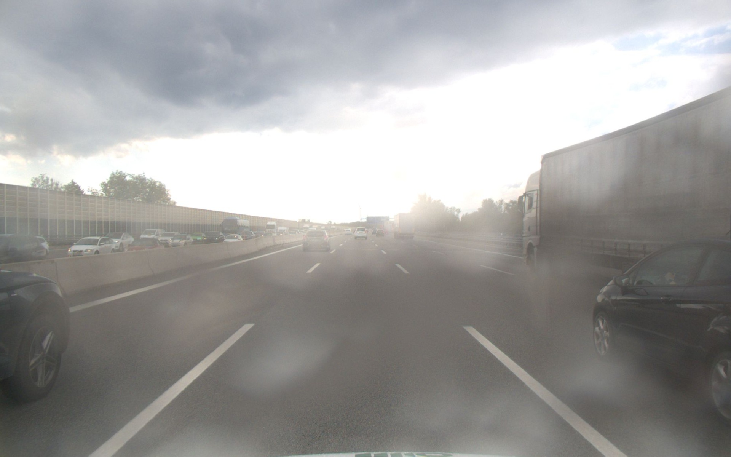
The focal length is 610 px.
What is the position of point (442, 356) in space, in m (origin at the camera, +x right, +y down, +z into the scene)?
(0.89, 1.58, 7.71)

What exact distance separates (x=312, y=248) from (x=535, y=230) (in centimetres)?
1971

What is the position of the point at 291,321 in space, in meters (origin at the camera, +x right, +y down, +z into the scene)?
(-1.37, 1.58, 10.45)

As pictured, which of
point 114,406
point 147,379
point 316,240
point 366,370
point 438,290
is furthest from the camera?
point 316,240

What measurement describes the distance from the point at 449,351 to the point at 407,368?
1.08 m

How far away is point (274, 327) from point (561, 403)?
534cm

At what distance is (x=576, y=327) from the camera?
32.4ft

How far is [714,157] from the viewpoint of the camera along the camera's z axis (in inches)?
451

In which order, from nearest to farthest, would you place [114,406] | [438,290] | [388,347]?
[114,406] → [388,347] → [438,290]

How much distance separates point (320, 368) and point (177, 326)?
156 inches

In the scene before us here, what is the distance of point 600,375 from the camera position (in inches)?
261

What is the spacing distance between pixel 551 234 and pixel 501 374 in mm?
15172

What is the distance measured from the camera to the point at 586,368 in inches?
273

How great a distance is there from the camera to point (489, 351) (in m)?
7.92

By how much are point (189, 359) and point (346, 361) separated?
1913 mm

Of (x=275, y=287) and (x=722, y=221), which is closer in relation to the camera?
(x=722, y=221)

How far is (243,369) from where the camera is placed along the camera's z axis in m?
6.99

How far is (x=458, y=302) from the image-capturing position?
13.2 m

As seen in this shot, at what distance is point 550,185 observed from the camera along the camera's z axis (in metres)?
21.4

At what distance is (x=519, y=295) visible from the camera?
1497 centimetres

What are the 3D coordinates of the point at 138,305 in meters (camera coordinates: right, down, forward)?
(-4.76, 1.57, 12.53)

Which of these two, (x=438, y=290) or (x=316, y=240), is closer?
(x=438, y=290)
